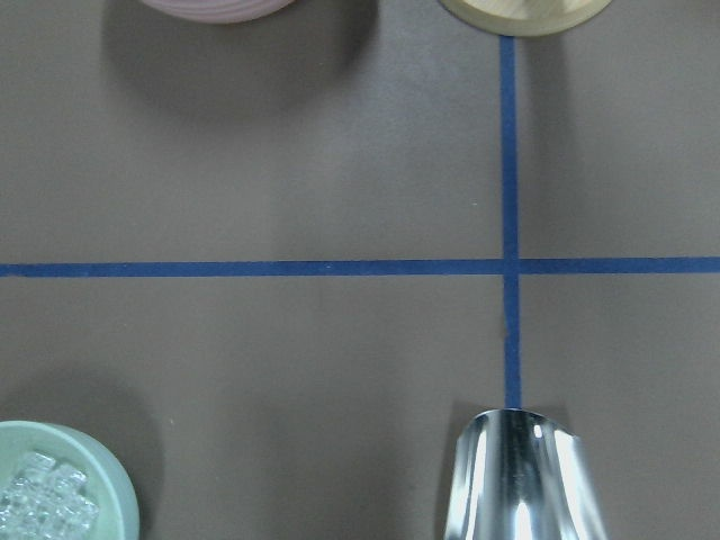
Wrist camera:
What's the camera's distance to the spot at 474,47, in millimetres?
Approximately 355mm.
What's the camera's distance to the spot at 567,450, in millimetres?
Approximately 305mm.
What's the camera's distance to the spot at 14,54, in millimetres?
Approximately 389mm.
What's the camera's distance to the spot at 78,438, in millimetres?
Approximately 320mm.
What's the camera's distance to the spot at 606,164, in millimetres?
Approximately 336mm.
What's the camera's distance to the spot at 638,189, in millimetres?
Approximately 333mm.
